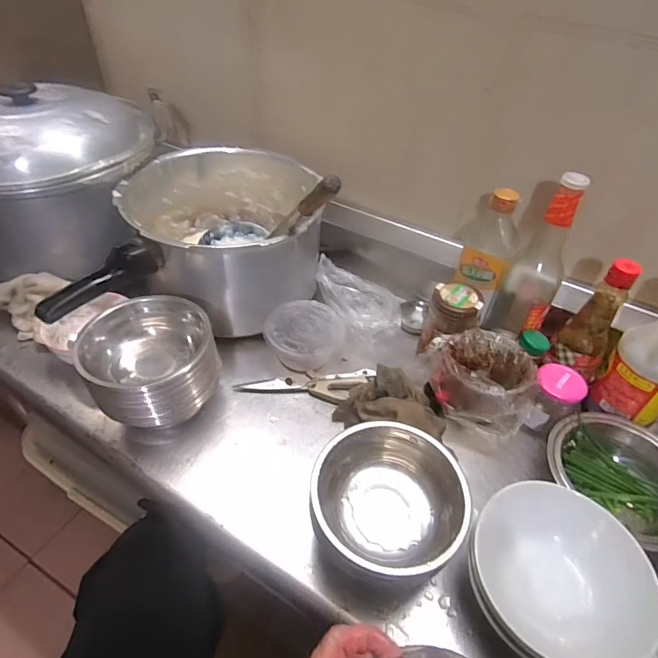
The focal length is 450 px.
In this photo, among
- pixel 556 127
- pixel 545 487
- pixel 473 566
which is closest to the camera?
pixel 473 566

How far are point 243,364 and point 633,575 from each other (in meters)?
0.51

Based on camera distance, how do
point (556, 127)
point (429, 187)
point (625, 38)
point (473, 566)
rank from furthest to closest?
point (429, 187) → point (556, 127) → point (625, 38) → point (473, 566)

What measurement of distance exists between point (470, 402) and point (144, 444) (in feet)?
1.36

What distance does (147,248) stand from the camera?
0.57 meters

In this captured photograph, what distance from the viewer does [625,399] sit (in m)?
0.56

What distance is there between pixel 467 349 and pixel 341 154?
0.37 m

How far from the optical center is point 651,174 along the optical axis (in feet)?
1.83

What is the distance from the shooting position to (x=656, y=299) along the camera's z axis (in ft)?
1.98

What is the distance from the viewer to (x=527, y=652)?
14.00 inches

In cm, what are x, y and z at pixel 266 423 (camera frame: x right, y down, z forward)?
(-8.1, 12.4, 58.7)

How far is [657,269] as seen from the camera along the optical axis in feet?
1.97

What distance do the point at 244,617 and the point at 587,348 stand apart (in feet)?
1.69

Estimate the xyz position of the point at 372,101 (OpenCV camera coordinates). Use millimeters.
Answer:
(66, -341, 671)

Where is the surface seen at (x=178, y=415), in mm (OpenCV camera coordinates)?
(-187, 108, 560)

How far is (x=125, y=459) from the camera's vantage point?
1.769 feet

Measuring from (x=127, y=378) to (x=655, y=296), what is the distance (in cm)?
69.8

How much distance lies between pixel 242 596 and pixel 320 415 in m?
0.22

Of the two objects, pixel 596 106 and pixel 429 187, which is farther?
pixel 429 187

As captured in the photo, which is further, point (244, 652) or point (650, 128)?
point (650, 128)

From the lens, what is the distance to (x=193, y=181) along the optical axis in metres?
0.76

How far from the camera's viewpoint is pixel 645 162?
0.56 m

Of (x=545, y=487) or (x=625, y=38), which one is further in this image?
(x=625, y=38)
